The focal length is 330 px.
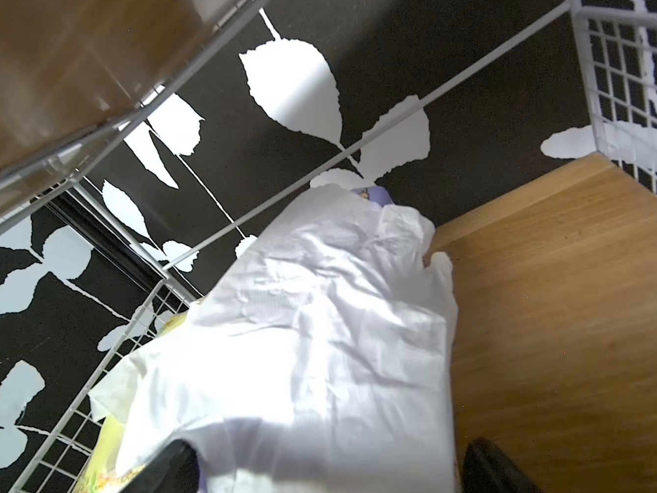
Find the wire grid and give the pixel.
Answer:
(62,447)

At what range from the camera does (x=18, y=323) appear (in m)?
0.50

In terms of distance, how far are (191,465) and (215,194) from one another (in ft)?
1.20

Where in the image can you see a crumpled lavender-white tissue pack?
(318,355)

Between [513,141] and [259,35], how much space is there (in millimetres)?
211

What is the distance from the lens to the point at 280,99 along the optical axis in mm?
298

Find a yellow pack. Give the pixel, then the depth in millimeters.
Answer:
(102, 472), 152 millimeters

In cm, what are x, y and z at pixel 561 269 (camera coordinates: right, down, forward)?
(9.6, 0.9, 13.8)

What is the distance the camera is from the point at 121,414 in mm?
168

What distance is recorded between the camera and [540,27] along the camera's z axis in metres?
0.20

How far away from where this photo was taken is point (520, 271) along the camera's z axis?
0.15 m

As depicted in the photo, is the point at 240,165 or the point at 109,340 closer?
the point at 240,165

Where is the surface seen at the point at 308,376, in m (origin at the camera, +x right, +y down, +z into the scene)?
(-0.006, 0.036, 0.095)

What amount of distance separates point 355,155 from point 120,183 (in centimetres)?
37.3

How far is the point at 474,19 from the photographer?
21.3 cm

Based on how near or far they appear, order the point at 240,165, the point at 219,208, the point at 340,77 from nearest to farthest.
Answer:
1. the point at 340,77
2. the point at 240,165
3. the point at 219,208

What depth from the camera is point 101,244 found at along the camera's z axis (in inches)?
23.33

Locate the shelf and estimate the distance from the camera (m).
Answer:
(599,338), 0.113 m

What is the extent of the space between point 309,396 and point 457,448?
63 mm

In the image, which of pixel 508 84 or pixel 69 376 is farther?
pixel 69 376

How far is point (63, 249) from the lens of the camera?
56.0 cm
